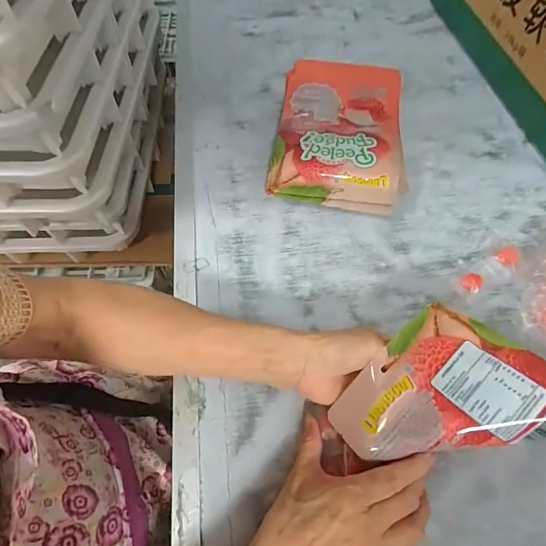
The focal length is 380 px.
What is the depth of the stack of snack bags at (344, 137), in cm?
52.2
